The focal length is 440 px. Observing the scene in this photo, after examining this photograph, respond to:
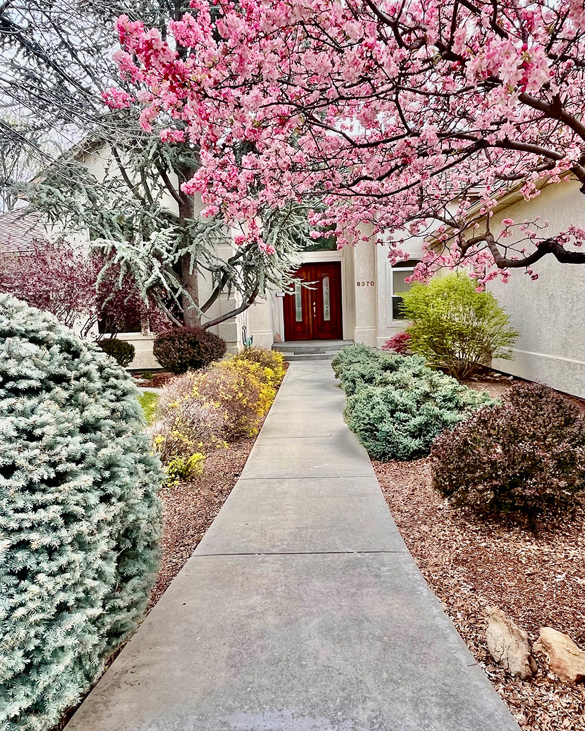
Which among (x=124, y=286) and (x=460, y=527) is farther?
(x=124, y=286)

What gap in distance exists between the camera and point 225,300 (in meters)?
12.5

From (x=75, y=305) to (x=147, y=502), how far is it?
8040 mm

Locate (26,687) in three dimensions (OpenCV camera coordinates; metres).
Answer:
(-0.82, 0.99, 1.34)

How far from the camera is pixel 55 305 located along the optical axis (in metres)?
8.66

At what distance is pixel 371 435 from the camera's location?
197 inches

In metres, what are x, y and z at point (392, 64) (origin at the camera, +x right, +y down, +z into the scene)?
(0.67, -2.01, 2.92)

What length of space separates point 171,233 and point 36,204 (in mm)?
2490

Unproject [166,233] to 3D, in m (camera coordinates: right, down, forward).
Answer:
(-2.47, -2.59, 8.54)

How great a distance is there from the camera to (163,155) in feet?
30.8

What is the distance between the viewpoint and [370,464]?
4746 mm

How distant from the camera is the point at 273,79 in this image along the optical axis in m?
3.00

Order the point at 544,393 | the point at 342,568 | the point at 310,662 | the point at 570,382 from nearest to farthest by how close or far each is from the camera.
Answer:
the point at 310,662 → the point at 342,568 → the point at 544,393 → the point at 570,382

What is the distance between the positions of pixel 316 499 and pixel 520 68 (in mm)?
3252

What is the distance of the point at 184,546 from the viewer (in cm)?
322

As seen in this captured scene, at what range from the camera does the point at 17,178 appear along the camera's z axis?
938cm

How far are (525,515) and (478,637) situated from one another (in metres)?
1.25

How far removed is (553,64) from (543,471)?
8.07 ft

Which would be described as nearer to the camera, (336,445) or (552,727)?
(552,727)

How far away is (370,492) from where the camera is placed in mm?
3943

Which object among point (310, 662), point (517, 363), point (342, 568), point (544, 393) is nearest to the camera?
point (310, 662)

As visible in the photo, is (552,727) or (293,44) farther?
(293,44)

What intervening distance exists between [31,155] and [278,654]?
18.5 feet
